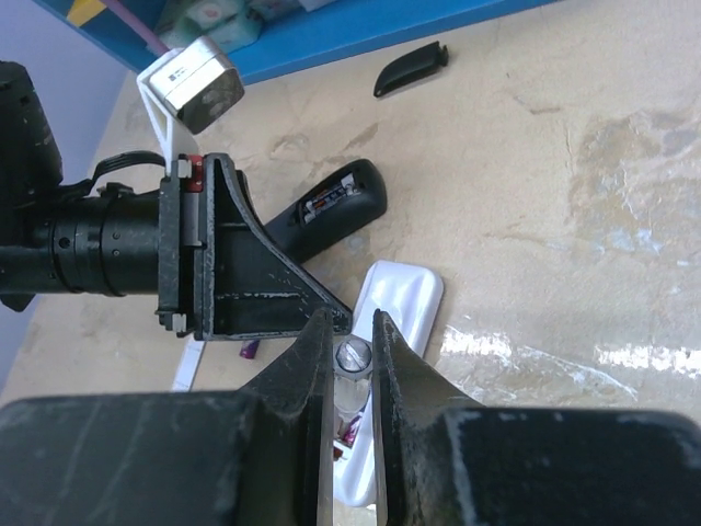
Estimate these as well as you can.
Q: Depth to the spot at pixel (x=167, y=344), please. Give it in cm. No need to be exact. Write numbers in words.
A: Thirty-nine centimetres
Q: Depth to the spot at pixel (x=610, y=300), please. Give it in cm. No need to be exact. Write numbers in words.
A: Twenty centimetres
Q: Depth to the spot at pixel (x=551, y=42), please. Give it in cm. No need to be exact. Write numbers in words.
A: Twenty-six centimetres
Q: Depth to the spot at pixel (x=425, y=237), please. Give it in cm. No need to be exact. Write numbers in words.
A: Twenty-seven centimetres
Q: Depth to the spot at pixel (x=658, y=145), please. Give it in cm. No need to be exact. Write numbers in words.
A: Twenty-one centimetres
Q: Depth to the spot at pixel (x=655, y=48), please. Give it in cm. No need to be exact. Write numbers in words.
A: Twenty-two centimetres
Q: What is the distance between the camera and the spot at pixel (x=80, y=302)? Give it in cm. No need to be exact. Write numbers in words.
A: Fifty-three centimetres
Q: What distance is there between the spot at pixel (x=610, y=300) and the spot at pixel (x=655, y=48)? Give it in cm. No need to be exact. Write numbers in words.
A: Fourteen centimetres
